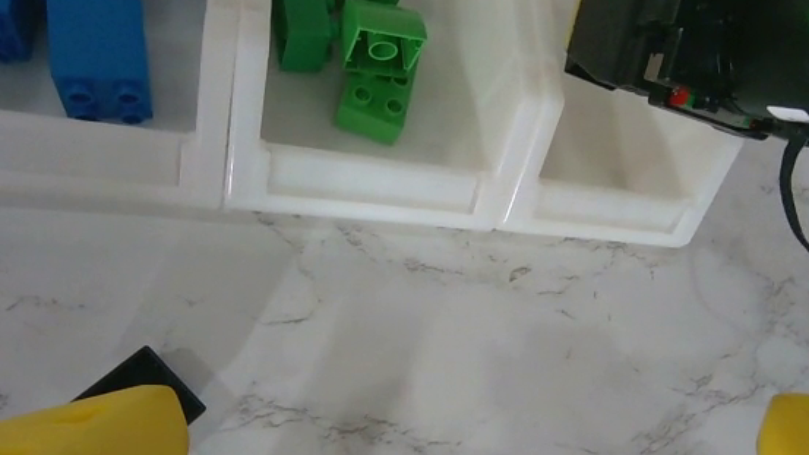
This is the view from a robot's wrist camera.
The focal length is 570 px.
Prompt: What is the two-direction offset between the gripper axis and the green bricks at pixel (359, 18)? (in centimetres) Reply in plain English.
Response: About 5.1 centimeters to the left and 3.5 centimeters up.

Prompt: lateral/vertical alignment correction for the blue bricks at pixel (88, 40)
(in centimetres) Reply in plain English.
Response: 14.8 centimeters to the left and 3.3 centimeters up to line up with the blue bricks at pixel (88, 40).

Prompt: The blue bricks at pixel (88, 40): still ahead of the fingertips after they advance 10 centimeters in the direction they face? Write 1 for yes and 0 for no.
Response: 1

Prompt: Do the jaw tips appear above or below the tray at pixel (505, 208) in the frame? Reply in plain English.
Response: The jaw tips appear below the tray at pixel (505, 208) in the frame.

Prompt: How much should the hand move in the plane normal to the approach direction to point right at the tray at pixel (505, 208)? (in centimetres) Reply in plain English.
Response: The sideways and vertical offset from the gripper's axis to the tray at pixel (505, 208) is 1.4 centimeters to the right and 4.6 centimeters down.

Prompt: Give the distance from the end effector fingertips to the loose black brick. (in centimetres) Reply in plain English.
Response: Approximately 15.5 centimeters.

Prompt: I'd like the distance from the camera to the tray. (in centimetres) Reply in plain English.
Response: 26.7 centimeters.

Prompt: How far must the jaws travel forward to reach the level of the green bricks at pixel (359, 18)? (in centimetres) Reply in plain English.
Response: 19.2 centimeters or so.

